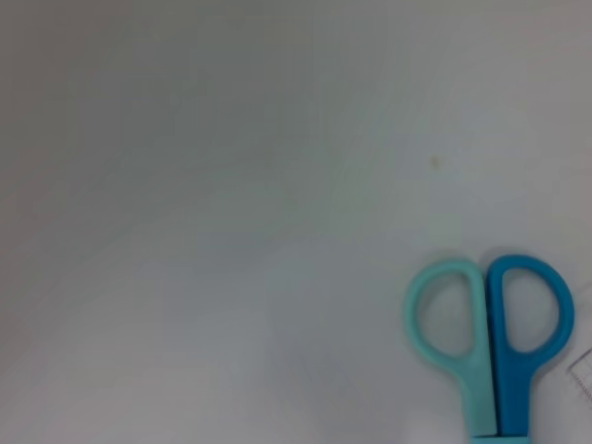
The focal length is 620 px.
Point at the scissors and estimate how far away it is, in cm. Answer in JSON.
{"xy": [495, 379], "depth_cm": 19.5}
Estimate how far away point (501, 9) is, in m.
0.222
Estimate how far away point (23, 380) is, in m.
0.213
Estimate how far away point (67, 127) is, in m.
0.226
